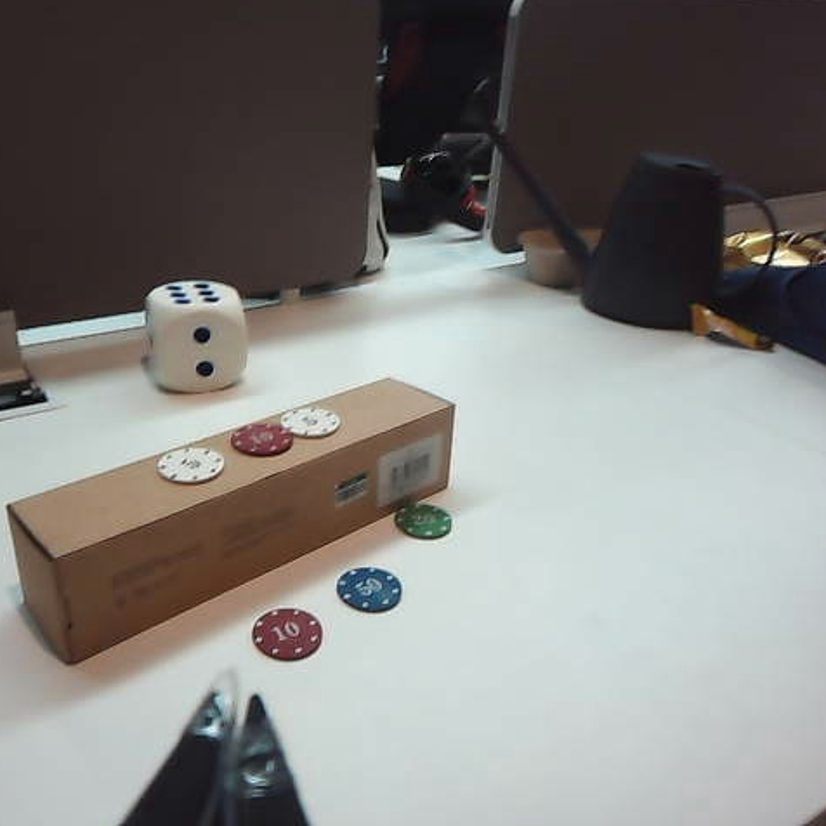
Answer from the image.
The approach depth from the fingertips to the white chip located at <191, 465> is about 31.9cm.
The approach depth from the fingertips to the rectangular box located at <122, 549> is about 25.2cm.
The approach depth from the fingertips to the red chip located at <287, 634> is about 25.1cm.
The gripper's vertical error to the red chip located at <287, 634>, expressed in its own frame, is 23.4cm down.
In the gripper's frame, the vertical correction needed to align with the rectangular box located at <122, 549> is 17.7cm down.
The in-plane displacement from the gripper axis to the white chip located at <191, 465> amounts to 6.1cm to the left and 16.9cm down.
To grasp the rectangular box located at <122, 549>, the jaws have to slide left.
